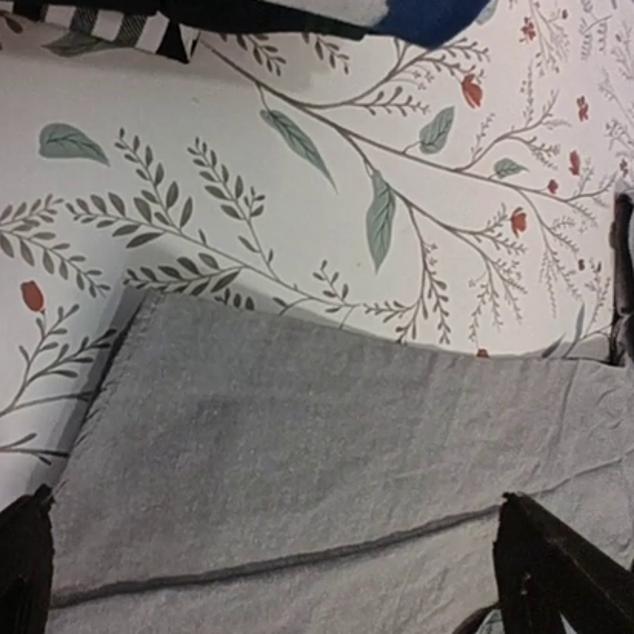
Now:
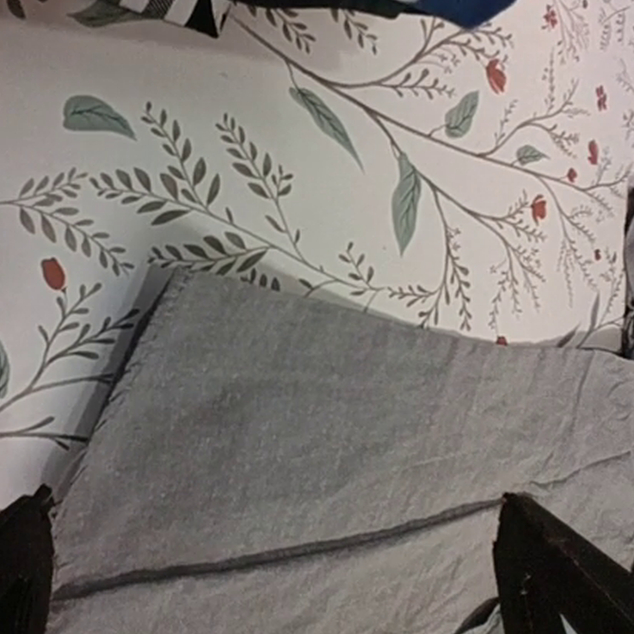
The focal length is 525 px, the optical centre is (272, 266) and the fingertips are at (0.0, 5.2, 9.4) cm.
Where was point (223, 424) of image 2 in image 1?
[200, 440]
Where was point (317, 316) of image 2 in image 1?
[292, 333]
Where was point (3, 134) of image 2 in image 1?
out of view
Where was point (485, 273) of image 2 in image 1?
[464, 286]
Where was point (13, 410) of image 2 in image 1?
out of view
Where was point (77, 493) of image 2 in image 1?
[59, 506]
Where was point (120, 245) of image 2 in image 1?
[96, 268]
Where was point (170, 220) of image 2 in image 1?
[144, 243]
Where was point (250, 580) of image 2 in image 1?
[232, 592]
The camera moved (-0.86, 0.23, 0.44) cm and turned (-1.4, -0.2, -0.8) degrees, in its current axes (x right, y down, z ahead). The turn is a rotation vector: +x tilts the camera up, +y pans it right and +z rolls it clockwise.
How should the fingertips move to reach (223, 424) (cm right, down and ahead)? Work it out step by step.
Match in image 1: (200, 440)
Lens distortion: small
Corrected for the turn = (200, 440) rotated by (1.4, 0.2, 0.8) degrees = (200, 425)
Parallax in x = 200 − 223 = -23 px
Pixels from centre = 200 − 272 = -72 px
Depth = (focal length × move right − pixels from centre × move ahead) ÷ parallax = (525 × (-0.86) − (-72) × 0.44) ÷ (-23) = (-451.5 − (-31.68)) ÷ (-23) = -419.82 ÷ (-23) = 18.3 cm
Right of the camera ≈ -1.8 cm
Down from the camera ≈ 5.7 cm
From the fingertips = (right, down, depth) − fingertips = (-1.8, 5.7, 18.3) − (0.0, 5.2, 9.4) = (-1.8, 0.5, 8.9) cm
Between the fingers? no
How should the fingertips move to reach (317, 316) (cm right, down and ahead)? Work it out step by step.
Match in image 1: (292, 333)
Lens distortion: small
Corrected for the turn = (292, 333) rotated by (1.4, 0.2, 0.8) degrees = (293, 320)
Parallax in x = 293 − 317 = -24 px
Pixels from centre = 293 − 272 = 21 px
Depth = (focal length × move right − pixels from centre × move ahead) ÷ parallax = (525 × (-0.86) − 21 × 0.44) ÷ (-24) = (-451.5 − 9.24) ÷ (-24) = -460.74 ÷ (-24) = 19.2 cm
Right of the camera = (x − centre x) × depth ÷ focal length = (317 − 272) × 19.2 ÷ 525 = 1.6 cm
Down from the camera = (y − centre y) × depth ÷ focal length = (316 − 266) × 19.2 ÷ 525 = 1.8 cm
From the fingertips = (right, down, depth) − fingertips = (1.6, 1.8, 19.2) − (0.0, 5.2, 9.4) = (1.6, -3.4, 9.8) cm
Between the fingers? no
